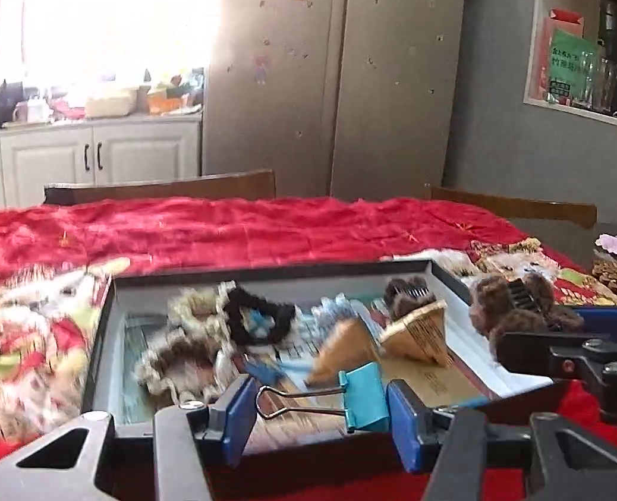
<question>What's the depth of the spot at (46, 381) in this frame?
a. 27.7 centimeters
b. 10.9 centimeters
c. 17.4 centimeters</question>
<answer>a</answer>
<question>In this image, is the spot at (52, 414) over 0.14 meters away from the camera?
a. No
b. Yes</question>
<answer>b</answer>
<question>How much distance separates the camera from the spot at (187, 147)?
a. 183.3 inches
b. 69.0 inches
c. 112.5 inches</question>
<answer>b</answer>
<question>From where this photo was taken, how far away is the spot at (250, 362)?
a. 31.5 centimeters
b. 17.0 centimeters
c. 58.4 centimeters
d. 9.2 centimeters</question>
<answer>a</answer>
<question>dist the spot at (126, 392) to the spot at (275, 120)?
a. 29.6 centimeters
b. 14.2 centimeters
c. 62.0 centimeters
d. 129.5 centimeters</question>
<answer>d</answer>
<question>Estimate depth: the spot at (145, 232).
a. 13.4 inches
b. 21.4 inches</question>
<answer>b</answer>
